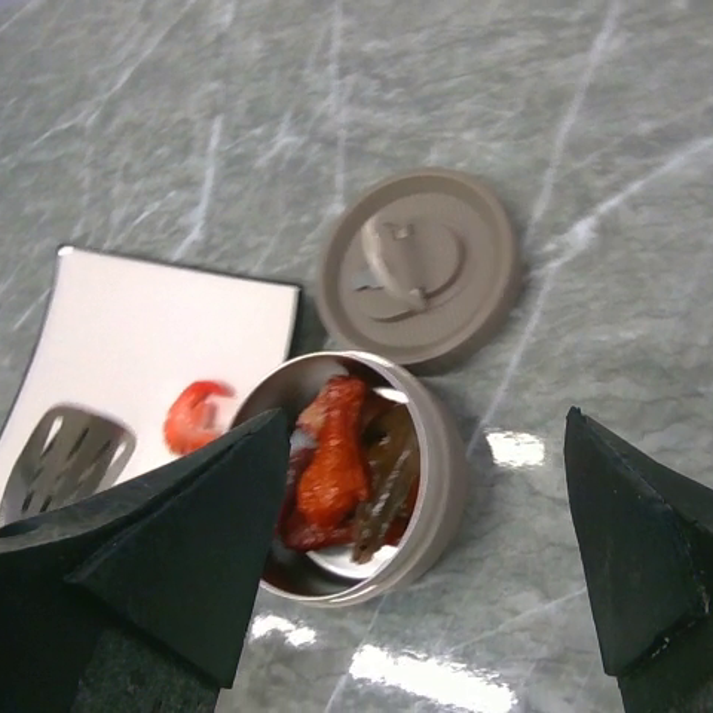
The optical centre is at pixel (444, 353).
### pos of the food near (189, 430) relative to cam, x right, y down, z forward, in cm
(-14.7, 4.4, 33.7)

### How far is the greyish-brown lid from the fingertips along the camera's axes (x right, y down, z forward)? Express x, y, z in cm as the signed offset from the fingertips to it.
(-0.7, -6.5, 16.3)

